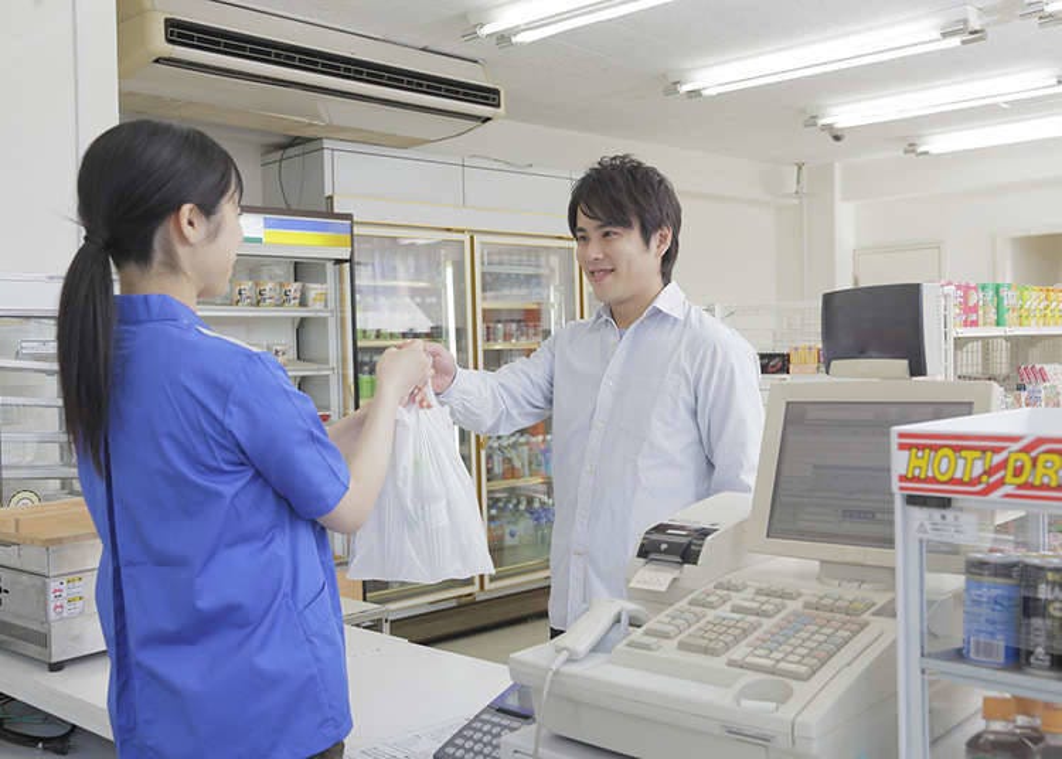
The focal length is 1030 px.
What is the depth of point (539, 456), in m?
6.44
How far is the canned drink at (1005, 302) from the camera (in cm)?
534.4
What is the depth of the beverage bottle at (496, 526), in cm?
624.2
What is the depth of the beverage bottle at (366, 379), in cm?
553.1
